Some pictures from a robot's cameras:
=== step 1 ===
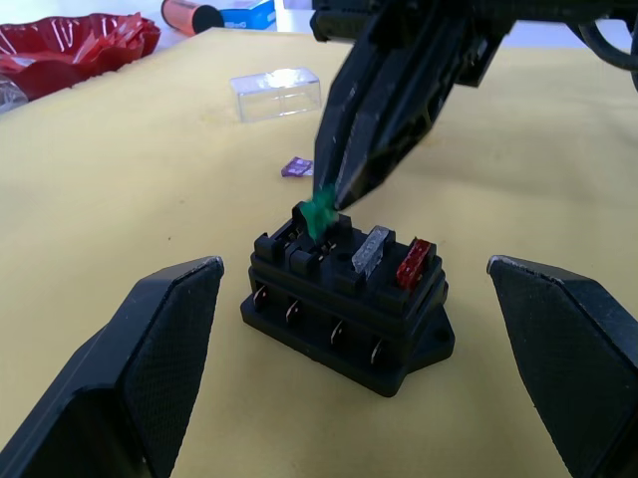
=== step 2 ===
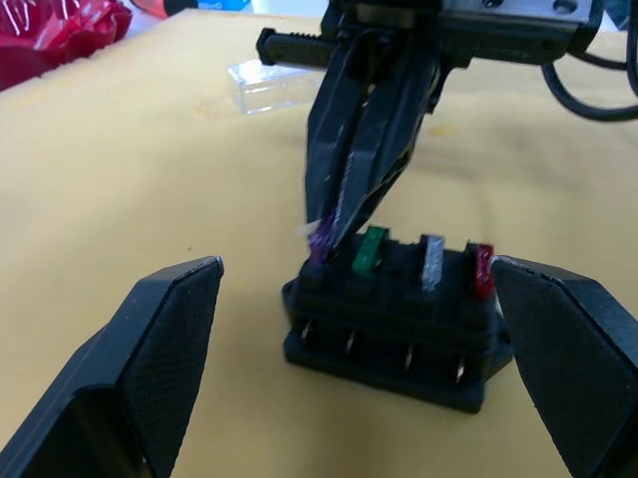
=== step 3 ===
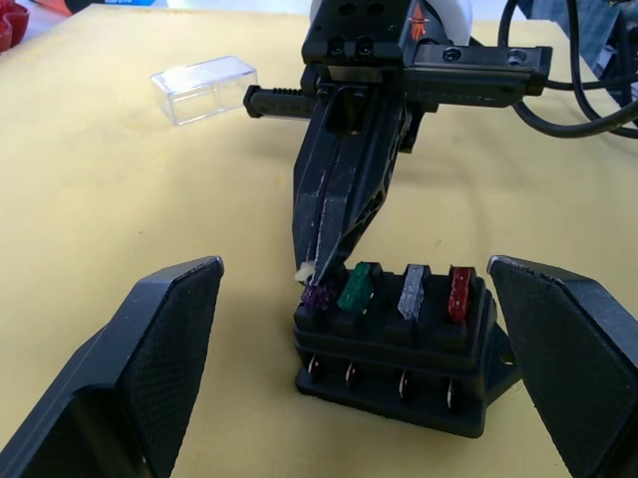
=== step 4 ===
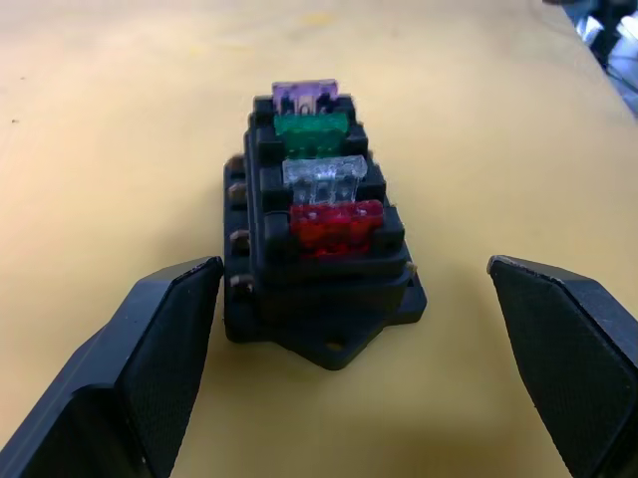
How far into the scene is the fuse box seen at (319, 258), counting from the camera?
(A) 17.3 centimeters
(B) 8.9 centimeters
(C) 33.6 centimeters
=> B
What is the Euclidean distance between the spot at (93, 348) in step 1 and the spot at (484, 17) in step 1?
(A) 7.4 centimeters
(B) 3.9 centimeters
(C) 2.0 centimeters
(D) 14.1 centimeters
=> D
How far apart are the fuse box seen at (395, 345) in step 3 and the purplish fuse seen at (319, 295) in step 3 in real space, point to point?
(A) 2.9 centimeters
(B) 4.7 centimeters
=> A
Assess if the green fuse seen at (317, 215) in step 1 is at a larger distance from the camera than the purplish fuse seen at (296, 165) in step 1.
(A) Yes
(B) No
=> B
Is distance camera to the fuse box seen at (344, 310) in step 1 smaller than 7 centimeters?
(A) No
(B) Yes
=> A
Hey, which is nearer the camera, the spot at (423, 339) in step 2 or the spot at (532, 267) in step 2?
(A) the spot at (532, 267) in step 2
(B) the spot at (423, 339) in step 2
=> A
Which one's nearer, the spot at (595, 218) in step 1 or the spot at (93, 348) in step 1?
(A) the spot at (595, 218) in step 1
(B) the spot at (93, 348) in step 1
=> B
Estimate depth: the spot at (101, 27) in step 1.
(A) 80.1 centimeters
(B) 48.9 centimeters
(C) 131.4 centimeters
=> B
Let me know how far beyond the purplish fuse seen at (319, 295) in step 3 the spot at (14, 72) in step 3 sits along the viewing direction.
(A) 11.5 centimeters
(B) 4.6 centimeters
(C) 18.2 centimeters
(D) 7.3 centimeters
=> C
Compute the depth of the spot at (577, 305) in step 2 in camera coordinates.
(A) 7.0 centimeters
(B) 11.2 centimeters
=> A
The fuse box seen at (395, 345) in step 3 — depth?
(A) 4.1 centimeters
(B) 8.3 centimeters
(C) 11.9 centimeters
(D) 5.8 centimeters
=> C
